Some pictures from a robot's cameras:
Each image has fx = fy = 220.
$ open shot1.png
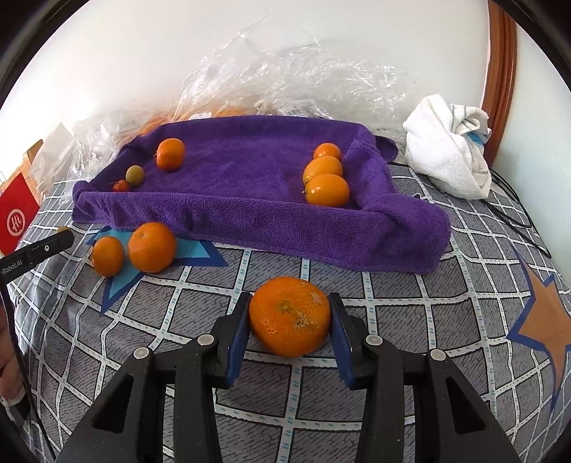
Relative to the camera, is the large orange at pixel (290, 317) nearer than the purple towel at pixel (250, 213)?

Yes.

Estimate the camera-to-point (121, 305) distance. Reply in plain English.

12.3 cm from the camera.

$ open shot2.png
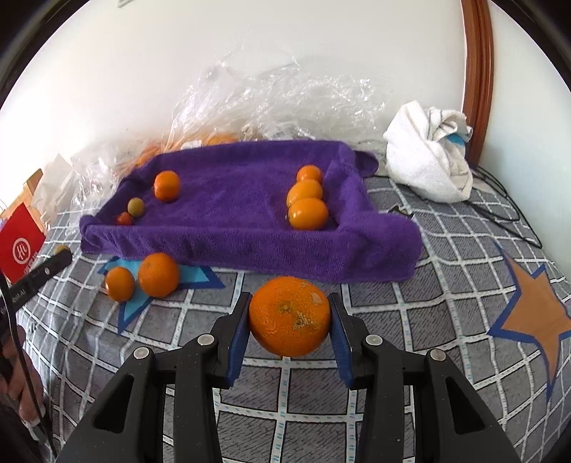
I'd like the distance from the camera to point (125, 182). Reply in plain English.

About 26.6 cm.

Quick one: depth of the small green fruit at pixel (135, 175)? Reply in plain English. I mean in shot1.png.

That's 21.2 cm.

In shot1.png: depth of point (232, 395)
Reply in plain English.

Depth: 9.3 cm.

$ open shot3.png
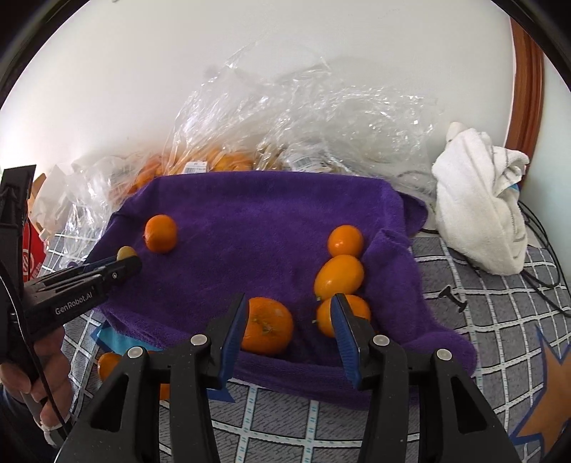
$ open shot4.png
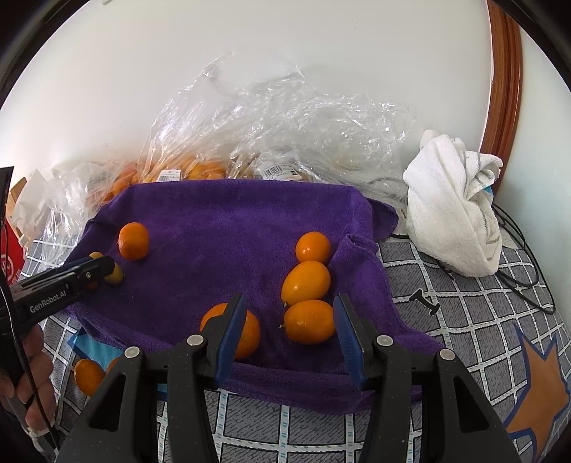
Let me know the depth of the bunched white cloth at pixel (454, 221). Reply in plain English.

The camera is 16.6 cm from the bunched white cloth at pixel (454, 221).

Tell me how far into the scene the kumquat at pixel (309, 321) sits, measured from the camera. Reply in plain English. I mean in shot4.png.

Close to 13.5 cm.

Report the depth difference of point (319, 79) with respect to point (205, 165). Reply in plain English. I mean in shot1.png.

The gap is 5.8 cm.

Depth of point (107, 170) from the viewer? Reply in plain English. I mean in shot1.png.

About 20.5 cm from the camera.

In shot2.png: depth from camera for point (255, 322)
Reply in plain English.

The depth is 9.5 cm.

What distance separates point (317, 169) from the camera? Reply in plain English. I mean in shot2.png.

The depth is 24.5 cm.

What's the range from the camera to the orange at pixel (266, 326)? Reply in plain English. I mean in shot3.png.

I'd say 12.8 cm.

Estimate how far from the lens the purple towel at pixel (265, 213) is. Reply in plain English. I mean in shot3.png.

24.7 cm from the camera.

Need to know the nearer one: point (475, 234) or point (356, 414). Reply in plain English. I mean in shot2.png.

It's point (356, 414).

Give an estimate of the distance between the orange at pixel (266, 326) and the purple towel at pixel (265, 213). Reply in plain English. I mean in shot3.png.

approx 14.7 cm

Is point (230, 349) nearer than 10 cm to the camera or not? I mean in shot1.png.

Yes.

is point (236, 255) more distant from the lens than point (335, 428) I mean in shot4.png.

Yes.

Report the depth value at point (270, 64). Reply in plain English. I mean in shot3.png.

Estimated at 26.7 cm.

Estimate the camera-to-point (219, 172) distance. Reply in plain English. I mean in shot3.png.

26.6 cm.

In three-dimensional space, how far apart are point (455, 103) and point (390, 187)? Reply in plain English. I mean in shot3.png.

I'd say 27.9 cm.

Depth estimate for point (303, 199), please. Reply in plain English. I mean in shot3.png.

About 25.1 cm from the camera.

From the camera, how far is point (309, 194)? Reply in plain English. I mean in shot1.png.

It's roughly 17.3 cm from the lens.

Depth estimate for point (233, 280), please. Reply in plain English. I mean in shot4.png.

Depth: 18.7 cm.

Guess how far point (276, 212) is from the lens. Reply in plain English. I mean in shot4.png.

Looks like 25.3 cm.

